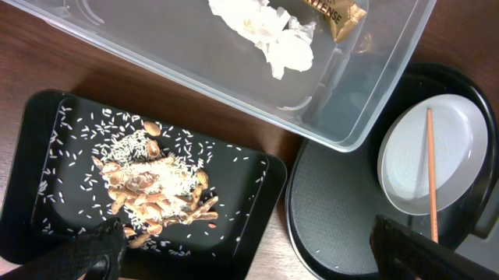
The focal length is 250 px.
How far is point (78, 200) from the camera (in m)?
0.292
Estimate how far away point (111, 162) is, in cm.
28.8
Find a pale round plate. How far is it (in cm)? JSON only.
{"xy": [460, 127], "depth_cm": 38.7}
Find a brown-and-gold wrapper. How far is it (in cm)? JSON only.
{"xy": [344, 12], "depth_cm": 28.0}
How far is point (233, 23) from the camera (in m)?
0.256
